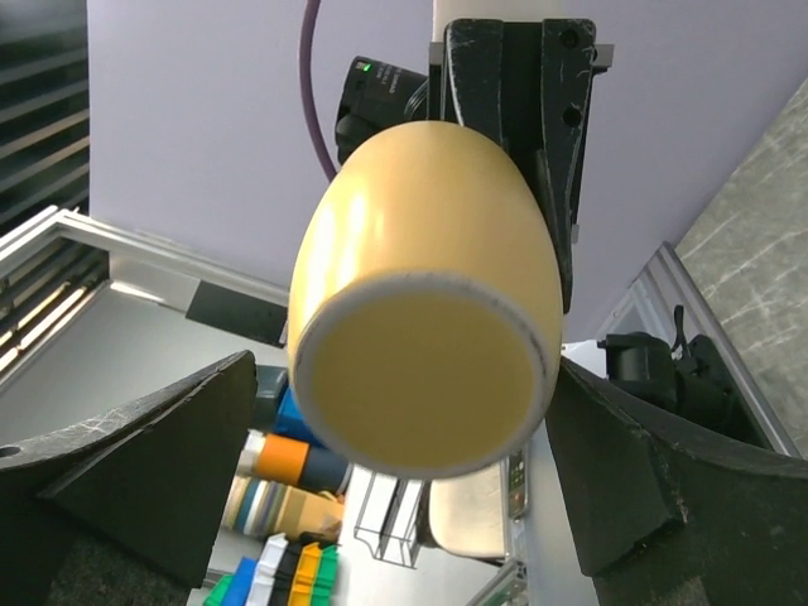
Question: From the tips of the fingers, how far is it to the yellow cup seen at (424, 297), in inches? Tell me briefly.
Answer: Approximately 2.3 inches.

